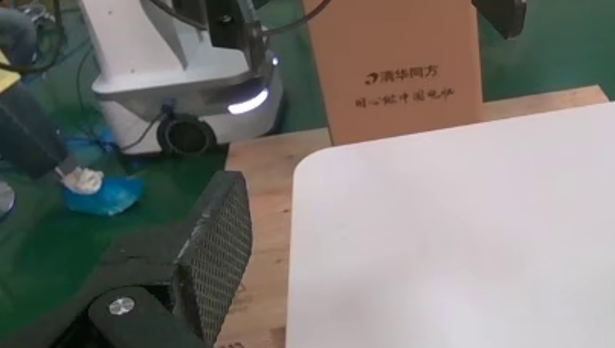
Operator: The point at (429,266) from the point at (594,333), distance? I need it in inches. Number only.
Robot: 6.3
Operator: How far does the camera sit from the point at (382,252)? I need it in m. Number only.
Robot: 0.646
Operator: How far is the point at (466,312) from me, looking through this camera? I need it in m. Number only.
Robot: 0.567
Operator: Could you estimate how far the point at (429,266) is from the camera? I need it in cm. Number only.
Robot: 61.9
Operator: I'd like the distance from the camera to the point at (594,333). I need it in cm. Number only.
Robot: 52.4
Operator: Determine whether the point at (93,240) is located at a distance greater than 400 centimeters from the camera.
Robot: no
